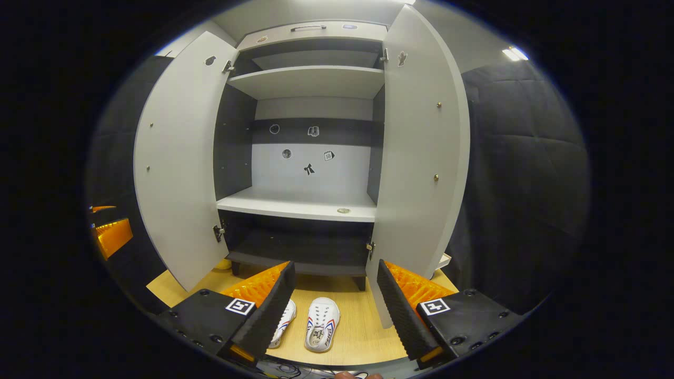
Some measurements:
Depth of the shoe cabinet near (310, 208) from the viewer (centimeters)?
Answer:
44.6
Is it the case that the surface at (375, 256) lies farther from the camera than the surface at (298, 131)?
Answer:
No.
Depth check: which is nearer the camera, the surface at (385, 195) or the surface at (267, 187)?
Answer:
surface at (385, 195)
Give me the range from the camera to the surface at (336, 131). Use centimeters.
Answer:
61.6
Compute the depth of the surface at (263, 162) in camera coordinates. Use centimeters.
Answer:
64.3
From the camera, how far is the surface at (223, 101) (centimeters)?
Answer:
35.0
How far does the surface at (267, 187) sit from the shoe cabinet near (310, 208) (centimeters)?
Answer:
31.9
